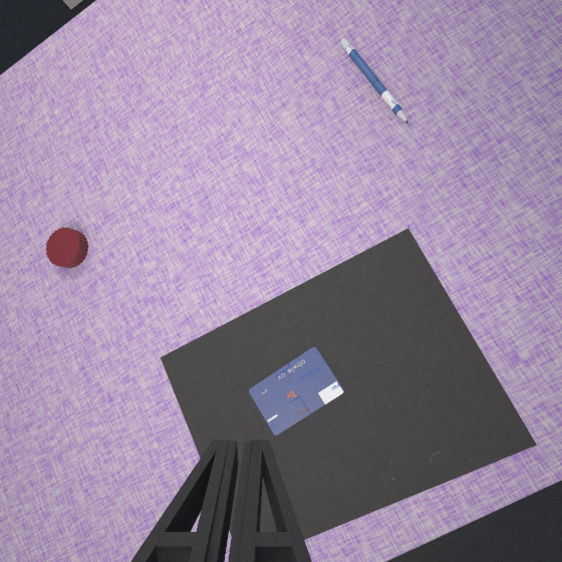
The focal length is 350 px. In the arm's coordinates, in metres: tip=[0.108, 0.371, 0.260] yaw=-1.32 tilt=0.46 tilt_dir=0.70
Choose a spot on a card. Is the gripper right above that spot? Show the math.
Card: pixel (295, 390)
Going straight down, the gripper lands at: (328, 352)
Gap right in the image: about -0.034 m
Gap up in the image: about -0.040 m
Image right, in the arm's axes = (cos(yaw), sin(yaw)) = (cos(-1.32), sin(-1.32)) = (0.248, -0.969)
Image up, in the arm's axes = (-sin(yaw), cos(yaw)) = (0.969, 0.248)
Move = gap right * image right + gap up * image up = -0.034 * (0.248, -0.969) + (-0.040) * (0.969, 0.248) = (-0.047, 0.023) m
Target = tip + move = (0.108, 0.371) + (-0.047, 0.023) = (0.061, 0.394) m
Distance to move = sqrt((-0.047)^2 + 0.023^2) = 0.052 m
Lined up (within 0.02 m)? 0.052 >= 0.02, so no
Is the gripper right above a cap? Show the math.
Cap: pixel (66, 248)
Going straight down, the gripper lands at: (328, 352)
Gap right in the image: about -0.311 m
Gap up in the image: about 0.118 m
Image right, in the arm's axes = (cos(yaw), sin(yaw)) = (cos(-1.32), sin(-1.32)) = (0.248, -0.969)
Image up, in the arm's axes = (-sin(yaw), cos(yaw)) = (0.969, 0.248)
Move = gap right * image right + gap up * image up = -0.311 * (0.248, -0.969) + 0.118 * (0.969, 0.248) = (0.037, 0.331) m
Target = tip + move = (0.108, 0.371) + (0.037, 0.331) = (0.145, 0.702) m
Distance to move = sqrt(0.037^2 + 0.331^2) = 0.333 m
Lined up (within 0.02 m)? 0.333 >= 0.02, so no
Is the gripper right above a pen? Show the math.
Pen: pixel (373, 79)
Going straight down, the gripper lands at: (328, 352)
Gap right in the image: about 0.053 m
Gap up in the image: about 0.287 m
Image right, in the arm's axes = (cos(yaw), sin(yaw)) = (cos(-1.32), sin(-1.32)) = (0.248, -0.969)
Image up, in the arm's axes = (-sin(yaw), cos(yaw)) = (0.969, 0.248)
Move = gap right * image right + gap up * image up = 0.053 * (0.248, -0.969) + 0.287 * (0.969, 0.248) = (0.291, 0.020) m
Target = tip + move = (0.108, 0.371) + (0.291, 0.020) = (0.399, 0.391) m
Distance to move = sqrt(0.291^2 + 0.020^2) = 0.292 m
Lined up (within 0.02 m)? 0.292 >= 0.02, so no
